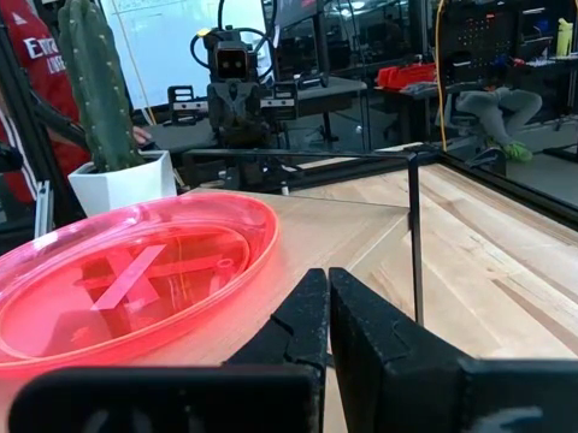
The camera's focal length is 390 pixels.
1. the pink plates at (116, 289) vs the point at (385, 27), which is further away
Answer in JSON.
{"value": "point at (385, 27)"}
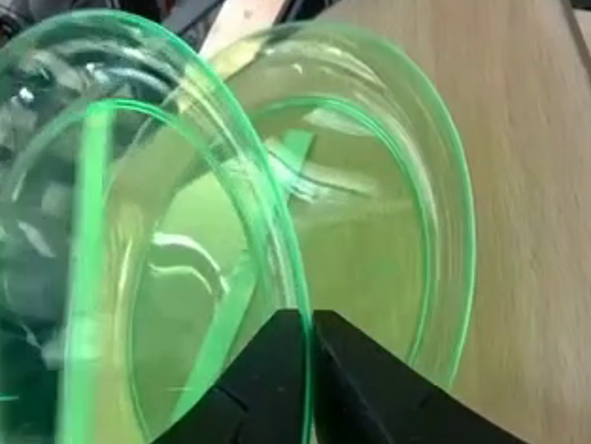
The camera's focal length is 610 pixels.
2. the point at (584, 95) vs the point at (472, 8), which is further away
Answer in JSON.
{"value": "point at (472, 8)"}
